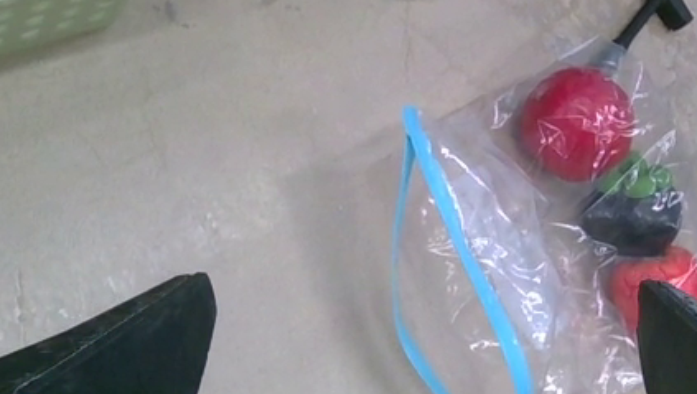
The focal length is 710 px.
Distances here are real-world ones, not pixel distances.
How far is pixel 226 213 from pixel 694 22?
501 millimetres

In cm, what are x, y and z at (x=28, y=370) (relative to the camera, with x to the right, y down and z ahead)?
(-4.1, 2.2, 10.0)

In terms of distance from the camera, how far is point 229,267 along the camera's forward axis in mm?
369

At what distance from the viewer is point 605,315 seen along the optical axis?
19.04 inches

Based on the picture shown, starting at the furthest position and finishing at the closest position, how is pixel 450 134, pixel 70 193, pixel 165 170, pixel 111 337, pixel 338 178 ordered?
1. pixel 450 134
2. pixel 338 178
3. pixel 165 170
4. pixel 70 193
5. pixel 111 337

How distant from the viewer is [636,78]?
0.563 meters

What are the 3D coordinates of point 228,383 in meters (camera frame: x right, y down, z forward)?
(-0.056, 0.089, 0.355)

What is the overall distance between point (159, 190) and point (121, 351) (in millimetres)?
254

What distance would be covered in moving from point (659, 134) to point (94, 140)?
1.427 feet

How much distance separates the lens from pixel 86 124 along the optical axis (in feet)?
1.155

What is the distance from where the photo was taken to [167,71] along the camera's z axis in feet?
1.235

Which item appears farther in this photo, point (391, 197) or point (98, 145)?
point (391, 197)

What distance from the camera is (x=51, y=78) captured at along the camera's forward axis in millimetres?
350

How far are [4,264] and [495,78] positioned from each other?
0.316 m

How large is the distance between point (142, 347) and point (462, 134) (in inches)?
13.87

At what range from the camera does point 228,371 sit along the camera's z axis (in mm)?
357

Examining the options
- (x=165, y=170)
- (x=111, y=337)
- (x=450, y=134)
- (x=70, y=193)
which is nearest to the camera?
(x=111, y=337)

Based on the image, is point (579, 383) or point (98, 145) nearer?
point (98, 145)

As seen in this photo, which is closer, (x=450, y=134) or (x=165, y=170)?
(x=165, y=170)

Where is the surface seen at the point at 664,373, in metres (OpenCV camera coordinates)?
(0.057, 0.032, 0.121)

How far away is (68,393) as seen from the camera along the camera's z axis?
0.100m

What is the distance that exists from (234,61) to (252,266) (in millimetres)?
111

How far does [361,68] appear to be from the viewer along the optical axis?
1.426ft
